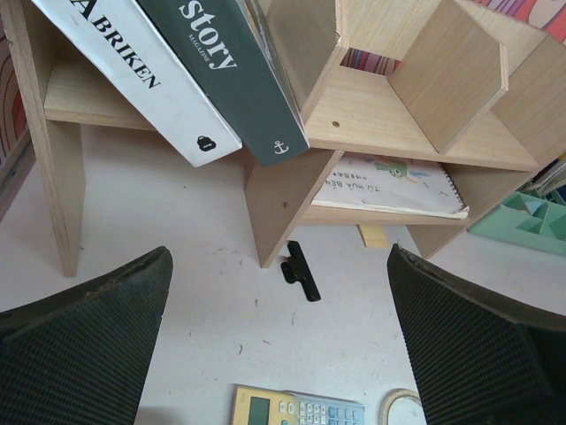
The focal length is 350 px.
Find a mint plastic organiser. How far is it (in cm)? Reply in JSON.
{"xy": [527, 220], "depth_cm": 74.6}
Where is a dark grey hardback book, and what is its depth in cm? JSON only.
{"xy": [221, 39], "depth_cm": 17.6}
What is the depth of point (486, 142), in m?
0.449
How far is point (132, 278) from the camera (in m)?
0.110
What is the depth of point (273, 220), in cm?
47.7
